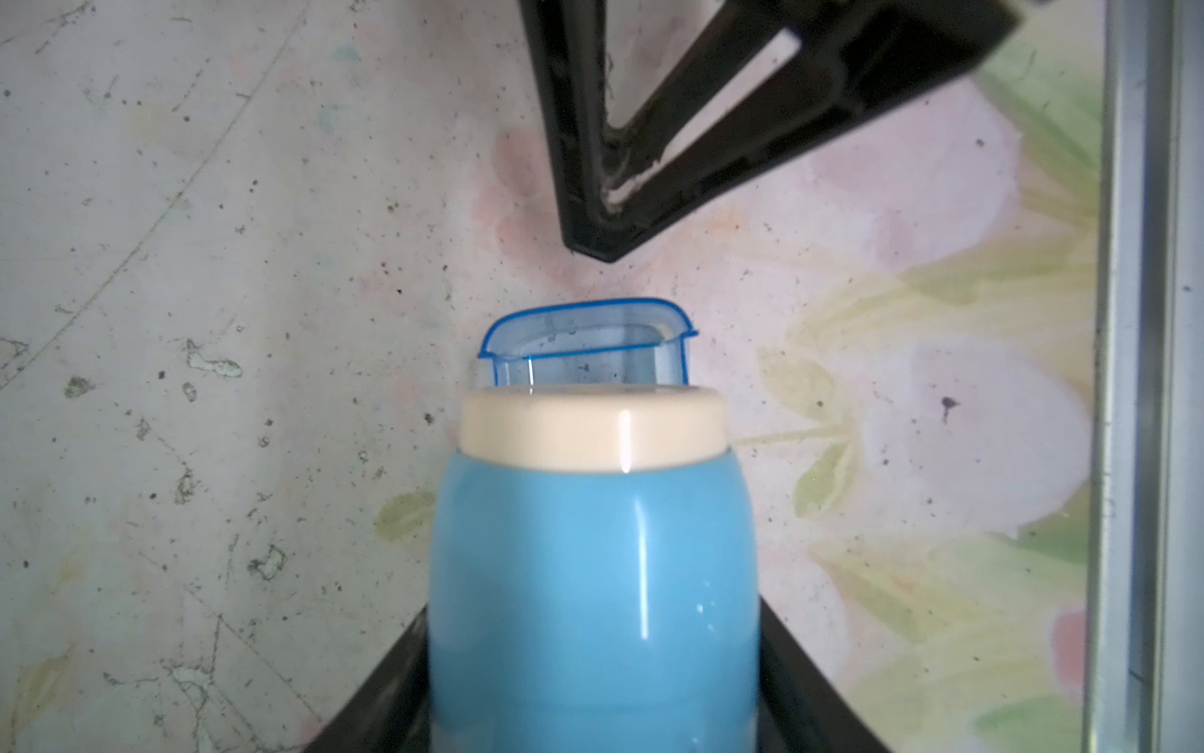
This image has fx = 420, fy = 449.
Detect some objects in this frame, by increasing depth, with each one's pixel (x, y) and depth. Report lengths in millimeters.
1. black plastic stand: [856, 61], 58 mm
2. clear blue plastic container: [630, 341], 139 mm

